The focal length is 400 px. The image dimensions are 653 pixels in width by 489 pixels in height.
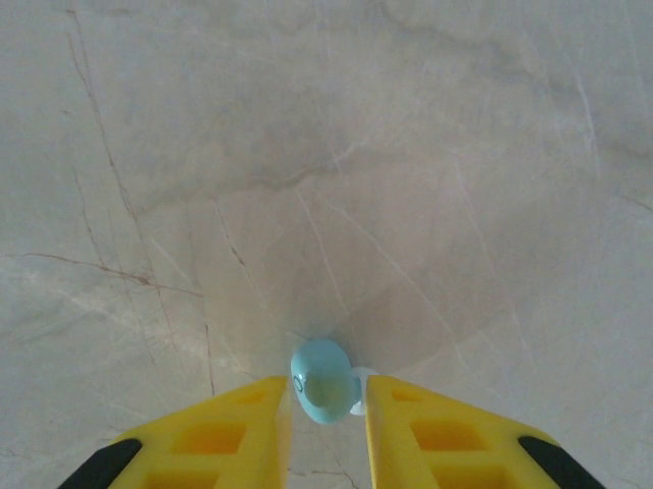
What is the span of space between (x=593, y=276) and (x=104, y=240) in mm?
127

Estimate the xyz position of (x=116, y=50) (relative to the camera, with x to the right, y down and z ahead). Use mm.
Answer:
(-42, -40, 81)

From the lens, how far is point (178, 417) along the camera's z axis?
0.071 metres

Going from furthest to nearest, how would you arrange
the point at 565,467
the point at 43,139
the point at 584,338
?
the point at 584,338 → the point at 43,139 → the point at 565,467

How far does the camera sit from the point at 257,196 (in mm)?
93

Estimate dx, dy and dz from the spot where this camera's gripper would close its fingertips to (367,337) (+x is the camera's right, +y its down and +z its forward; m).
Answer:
(0.011, -0.010, 0.015)

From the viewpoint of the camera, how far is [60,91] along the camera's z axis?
3.25 inches

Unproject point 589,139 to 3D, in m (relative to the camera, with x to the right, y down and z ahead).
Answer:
(0.066, -0.026, 0.098)

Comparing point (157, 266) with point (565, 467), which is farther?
point (157, 266)

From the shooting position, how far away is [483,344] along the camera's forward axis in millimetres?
113

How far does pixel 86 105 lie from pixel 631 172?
5.15 inches

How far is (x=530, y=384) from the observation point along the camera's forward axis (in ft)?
0.390

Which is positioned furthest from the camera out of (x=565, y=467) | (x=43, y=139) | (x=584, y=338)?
(x=584, y=338)

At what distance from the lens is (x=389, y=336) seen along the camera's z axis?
10.9 centimetres

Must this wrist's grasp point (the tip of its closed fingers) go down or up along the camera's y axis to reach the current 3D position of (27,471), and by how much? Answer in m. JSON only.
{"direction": "down", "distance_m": 0.027}

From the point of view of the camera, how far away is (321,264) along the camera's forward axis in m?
0.100

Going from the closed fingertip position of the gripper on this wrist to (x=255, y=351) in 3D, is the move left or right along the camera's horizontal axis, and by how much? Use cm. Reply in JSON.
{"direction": "left", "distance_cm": 1.9}

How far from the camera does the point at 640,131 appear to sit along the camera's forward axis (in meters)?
0.099

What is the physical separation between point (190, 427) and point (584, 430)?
0.125 meters

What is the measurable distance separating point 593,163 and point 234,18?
92 mm

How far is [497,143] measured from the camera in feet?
0.315

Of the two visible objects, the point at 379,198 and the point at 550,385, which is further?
the point at 550,385

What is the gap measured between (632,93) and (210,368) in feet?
0.412

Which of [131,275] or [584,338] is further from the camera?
[584,338]

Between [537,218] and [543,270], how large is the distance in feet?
0.050

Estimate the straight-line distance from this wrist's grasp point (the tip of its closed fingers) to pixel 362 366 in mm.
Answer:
20

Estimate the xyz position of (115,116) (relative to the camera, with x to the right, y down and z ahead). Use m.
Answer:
(-0.044, -0.028, 0.085)
